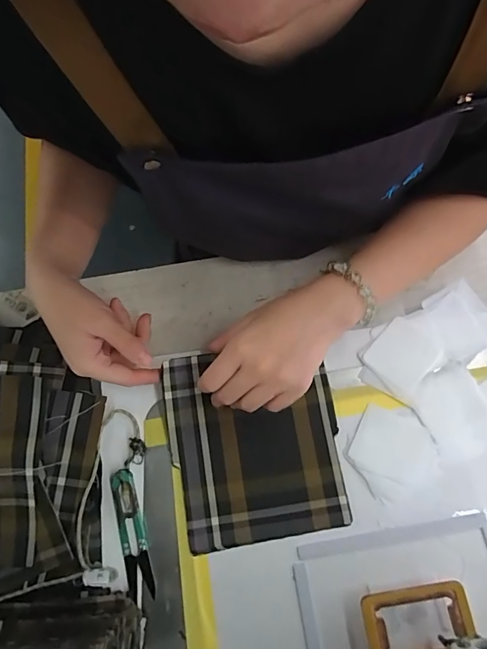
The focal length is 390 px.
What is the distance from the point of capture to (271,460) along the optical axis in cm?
34.9

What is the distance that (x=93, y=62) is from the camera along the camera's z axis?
0.221 m

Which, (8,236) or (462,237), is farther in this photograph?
(8,236)

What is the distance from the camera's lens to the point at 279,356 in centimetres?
29.8

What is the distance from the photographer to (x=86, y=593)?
32.6 cm

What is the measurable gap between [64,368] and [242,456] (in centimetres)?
19.0

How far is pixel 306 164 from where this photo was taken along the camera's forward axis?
0.245 metres

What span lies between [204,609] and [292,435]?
0.159 meters

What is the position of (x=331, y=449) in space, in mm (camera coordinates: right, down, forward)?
(79, 113, 352)

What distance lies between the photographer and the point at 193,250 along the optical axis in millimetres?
535

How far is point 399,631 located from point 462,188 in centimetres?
36.9

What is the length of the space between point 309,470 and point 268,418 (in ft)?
0.189

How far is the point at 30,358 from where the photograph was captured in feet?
1.197

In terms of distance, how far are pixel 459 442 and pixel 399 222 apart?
0.667 feet

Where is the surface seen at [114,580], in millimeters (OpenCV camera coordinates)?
(-108, 215, 327)

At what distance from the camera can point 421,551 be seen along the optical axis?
0.327m

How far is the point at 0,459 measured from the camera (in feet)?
1.081

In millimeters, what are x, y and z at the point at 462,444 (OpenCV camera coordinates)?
(196, 107, 349)

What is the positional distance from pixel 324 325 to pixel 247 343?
6.3 centimetres

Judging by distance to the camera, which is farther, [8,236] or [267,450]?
[8,236]

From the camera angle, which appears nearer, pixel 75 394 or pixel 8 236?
pixel 75 394
